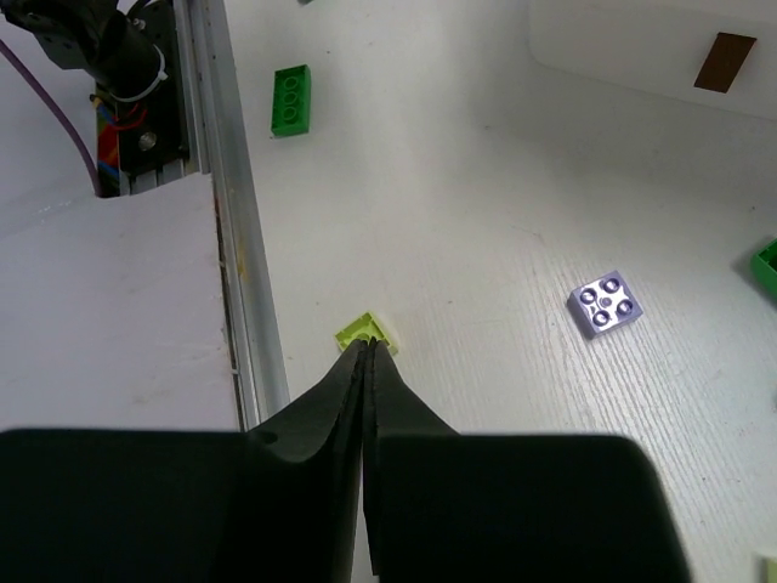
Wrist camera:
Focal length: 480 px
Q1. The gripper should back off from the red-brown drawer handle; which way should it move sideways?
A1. Left.

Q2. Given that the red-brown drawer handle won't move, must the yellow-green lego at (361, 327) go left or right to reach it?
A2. Right.

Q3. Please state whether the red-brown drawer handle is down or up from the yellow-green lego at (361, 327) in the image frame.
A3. Up.

